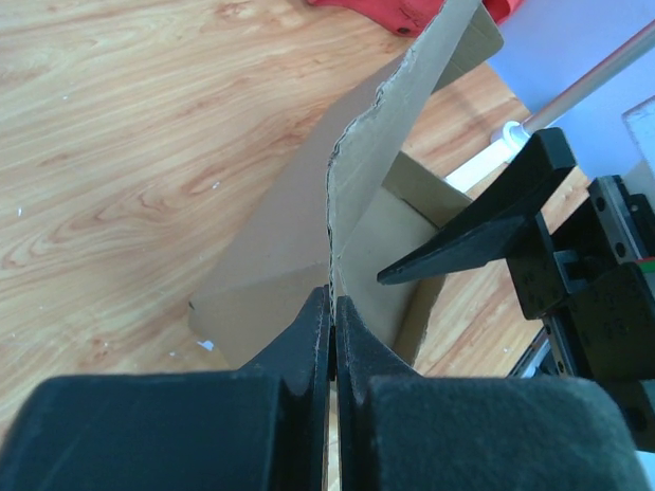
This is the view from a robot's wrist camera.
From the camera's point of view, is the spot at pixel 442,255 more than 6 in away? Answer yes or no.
yes
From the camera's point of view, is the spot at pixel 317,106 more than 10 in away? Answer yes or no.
yes
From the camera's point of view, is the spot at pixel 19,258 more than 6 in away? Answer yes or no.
yes
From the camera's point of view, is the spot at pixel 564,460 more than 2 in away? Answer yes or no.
no
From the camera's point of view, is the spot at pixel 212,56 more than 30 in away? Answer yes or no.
no
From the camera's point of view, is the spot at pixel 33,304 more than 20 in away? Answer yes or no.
no
